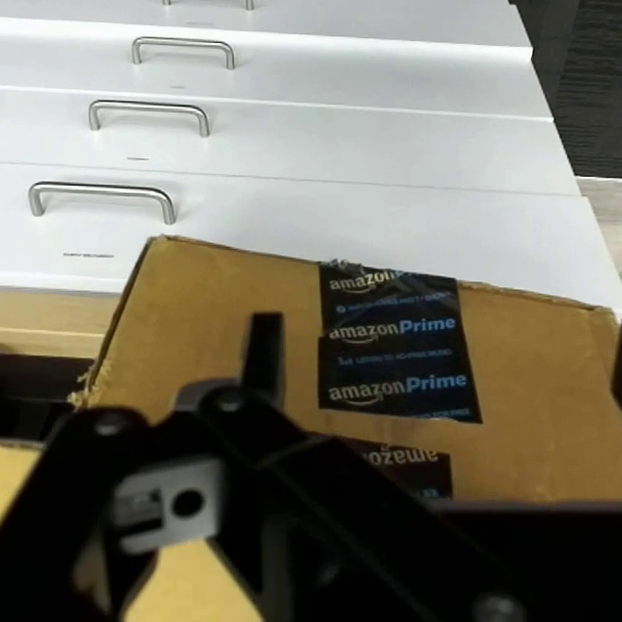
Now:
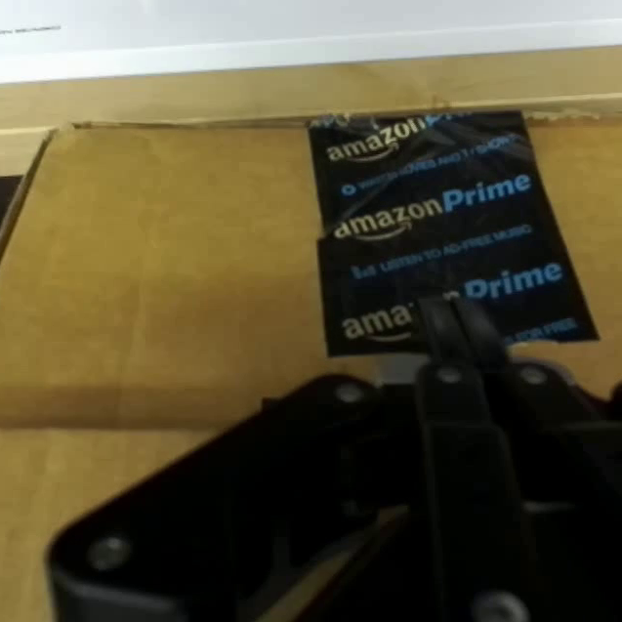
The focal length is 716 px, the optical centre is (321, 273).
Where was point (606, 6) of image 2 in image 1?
hidden
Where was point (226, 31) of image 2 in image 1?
hidden
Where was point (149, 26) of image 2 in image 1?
hidden
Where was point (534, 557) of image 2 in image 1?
on the gripper
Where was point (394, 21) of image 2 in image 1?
hidden
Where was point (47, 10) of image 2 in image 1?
[104, 239]
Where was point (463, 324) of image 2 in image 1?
on the gripper
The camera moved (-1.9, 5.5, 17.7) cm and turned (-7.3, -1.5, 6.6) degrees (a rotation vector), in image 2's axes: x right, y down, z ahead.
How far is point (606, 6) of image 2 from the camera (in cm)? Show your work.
Match in image 1: hidden, so can't triangulate
Depth ≈ 31.4 cm
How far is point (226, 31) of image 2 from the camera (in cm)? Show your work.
Match in image 1: hidden, so can't triangulate
Depth ≈ 32.4 cm
